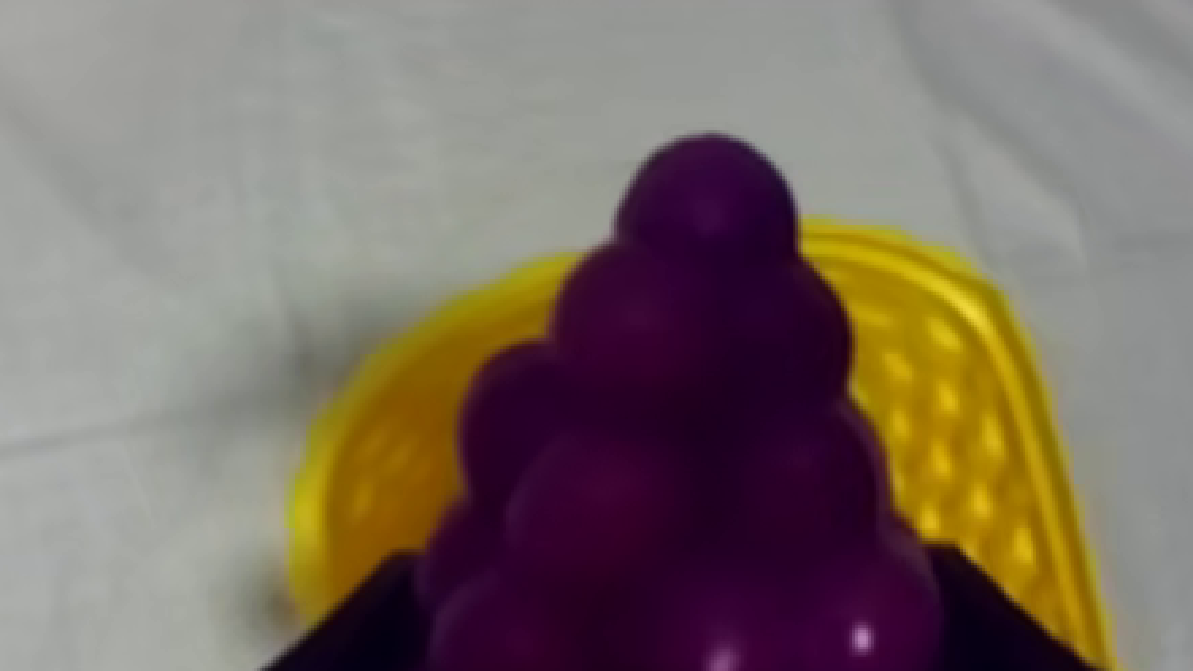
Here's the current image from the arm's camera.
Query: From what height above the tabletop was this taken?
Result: 32.5 cm
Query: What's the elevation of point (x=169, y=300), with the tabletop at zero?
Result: 0.0 cm
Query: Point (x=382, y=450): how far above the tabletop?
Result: 10.4 cm
